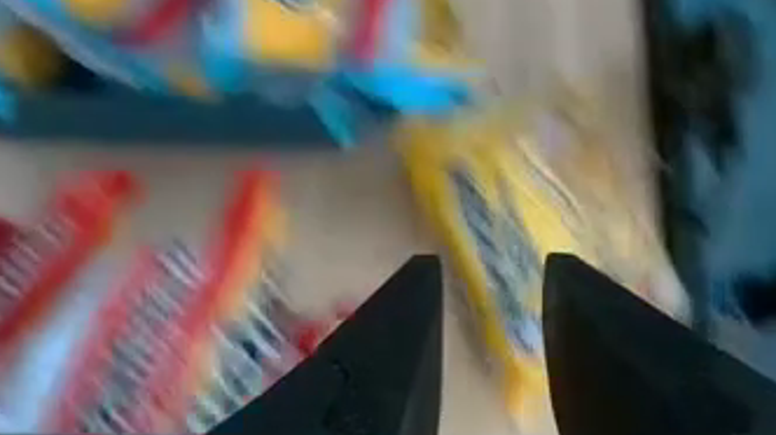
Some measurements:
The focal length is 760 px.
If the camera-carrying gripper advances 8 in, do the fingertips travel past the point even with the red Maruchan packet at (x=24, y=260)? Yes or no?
yes
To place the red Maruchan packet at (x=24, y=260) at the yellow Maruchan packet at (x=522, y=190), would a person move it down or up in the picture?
up
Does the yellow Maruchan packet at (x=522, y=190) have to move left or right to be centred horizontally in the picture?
left
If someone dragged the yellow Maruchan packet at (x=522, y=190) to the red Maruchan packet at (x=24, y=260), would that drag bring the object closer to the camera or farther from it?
closer
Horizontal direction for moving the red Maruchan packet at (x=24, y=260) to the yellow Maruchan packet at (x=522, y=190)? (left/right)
right
